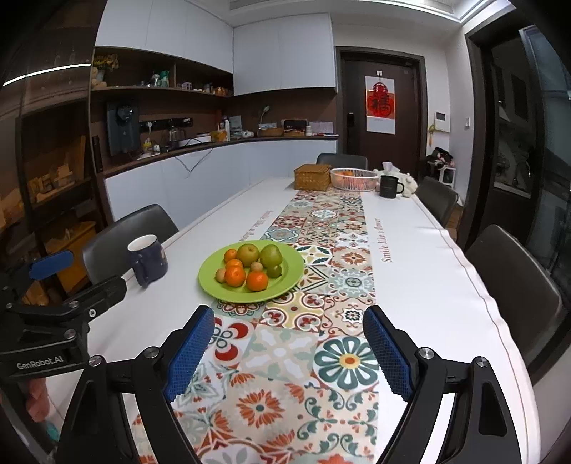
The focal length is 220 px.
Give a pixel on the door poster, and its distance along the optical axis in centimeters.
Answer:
(380,104), 189.2 centimeters

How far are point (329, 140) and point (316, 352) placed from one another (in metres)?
1.951

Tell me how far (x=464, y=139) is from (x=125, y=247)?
2.458 metres

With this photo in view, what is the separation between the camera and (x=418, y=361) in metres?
0.069

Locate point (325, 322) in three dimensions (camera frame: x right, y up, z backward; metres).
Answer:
(0.059, -0.121, -0.334)

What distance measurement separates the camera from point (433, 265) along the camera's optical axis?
1.477ft

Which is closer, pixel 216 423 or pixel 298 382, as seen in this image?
pixel 216 423

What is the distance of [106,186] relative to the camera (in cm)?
73.5

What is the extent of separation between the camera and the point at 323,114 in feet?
6.426

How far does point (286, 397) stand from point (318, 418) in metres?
0.049

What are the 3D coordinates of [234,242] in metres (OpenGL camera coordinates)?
(-0.147, 0.008, -0.584)

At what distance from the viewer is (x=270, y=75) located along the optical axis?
1.627 m

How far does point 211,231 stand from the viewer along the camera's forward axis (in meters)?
0.659

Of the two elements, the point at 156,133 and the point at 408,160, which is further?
the point at 408,160

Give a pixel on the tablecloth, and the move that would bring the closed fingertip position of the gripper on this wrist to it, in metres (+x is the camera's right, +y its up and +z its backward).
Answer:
(387,238), offset (0.277, 0.057, -0.447)

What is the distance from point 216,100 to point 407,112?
2.095 m

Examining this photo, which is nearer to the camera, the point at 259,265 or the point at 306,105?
the point at 259,265

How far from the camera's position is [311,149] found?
6.319 feet

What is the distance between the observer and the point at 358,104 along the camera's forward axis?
196.0 cm
